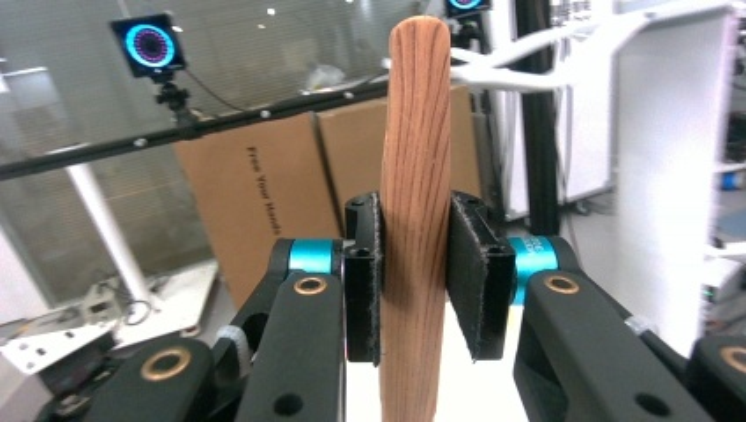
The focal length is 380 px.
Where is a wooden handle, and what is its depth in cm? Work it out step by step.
Pixel: (416, 180)
Opposite edges: (384, 219), (447, 219)
Size in pixels = 447 - 384 = 63 px
Physical size ~ 1.6 cm
Depth = focal length * physical size / size in pixels = 380 * 1.6 / 63 = 9.7 cm
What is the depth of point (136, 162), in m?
2.38
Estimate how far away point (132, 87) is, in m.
2.24
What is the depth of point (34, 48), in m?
2.07
